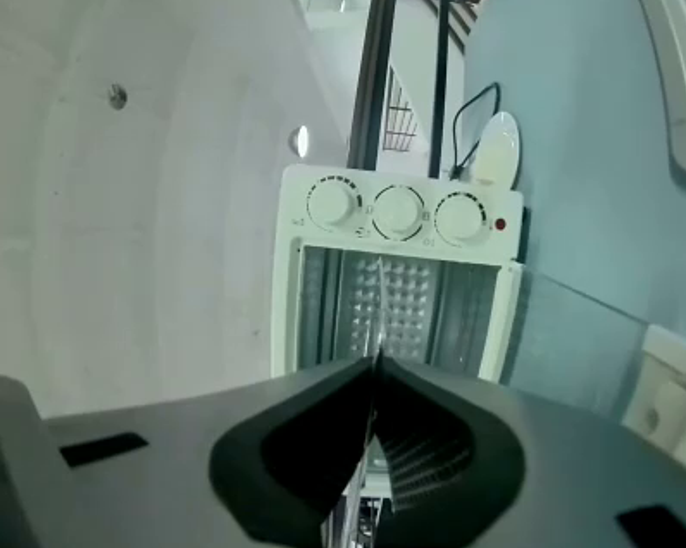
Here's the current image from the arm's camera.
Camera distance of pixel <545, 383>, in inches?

7.5 inches

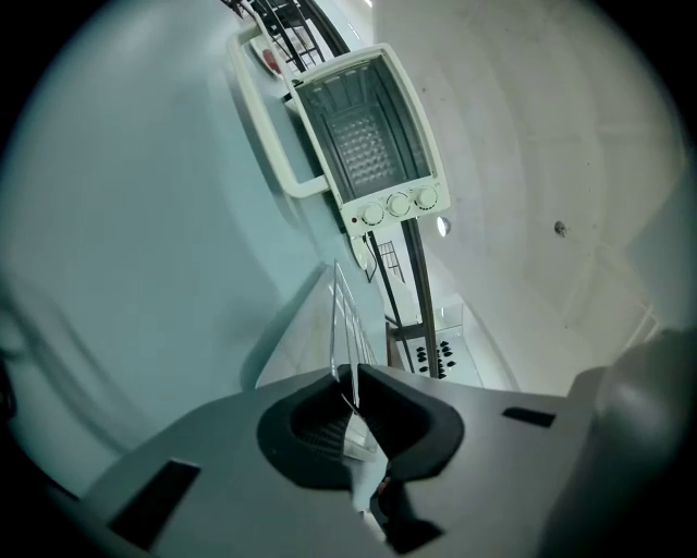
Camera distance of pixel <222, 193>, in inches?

4.0 inches

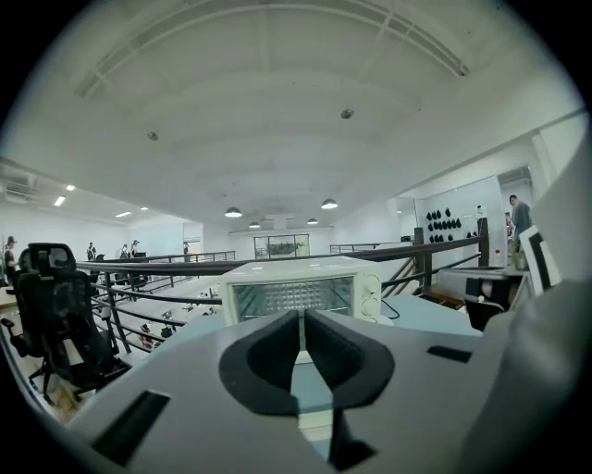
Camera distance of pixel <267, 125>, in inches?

86.9 inches

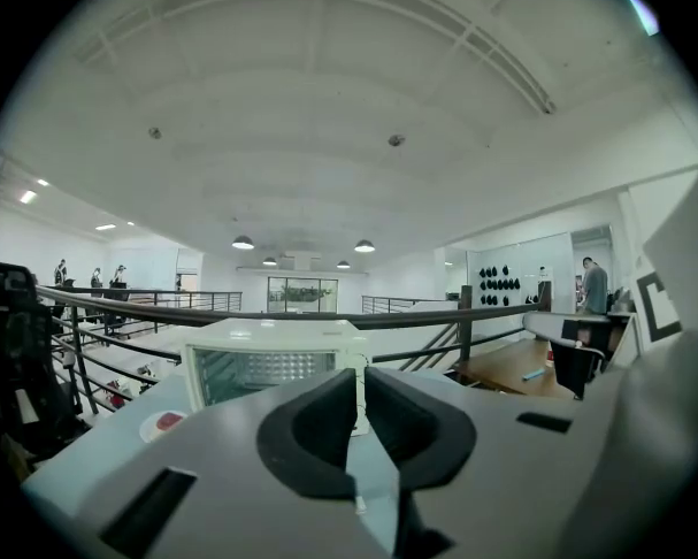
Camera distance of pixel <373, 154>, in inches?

97.5 inches

